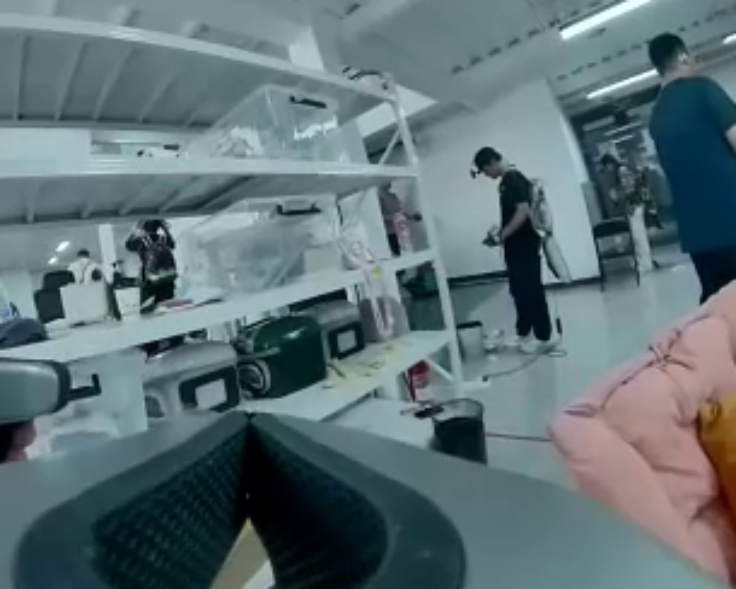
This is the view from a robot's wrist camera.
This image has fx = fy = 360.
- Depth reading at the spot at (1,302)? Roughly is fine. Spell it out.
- fifty-seven centimetres
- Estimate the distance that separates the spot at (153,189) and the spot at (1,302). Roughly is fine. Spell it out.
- fifty-seven centimetres
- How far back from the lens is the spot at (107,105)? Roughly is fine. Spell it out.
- one hundred one centimetres
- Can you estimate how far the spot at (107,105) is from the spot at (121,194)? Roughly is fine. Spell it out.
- forty-seven centimetres
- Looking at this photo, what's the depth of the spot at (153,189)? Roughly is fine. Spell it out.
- ninety-seven centimetres
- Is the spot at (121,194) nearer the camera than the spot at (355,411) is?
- yes
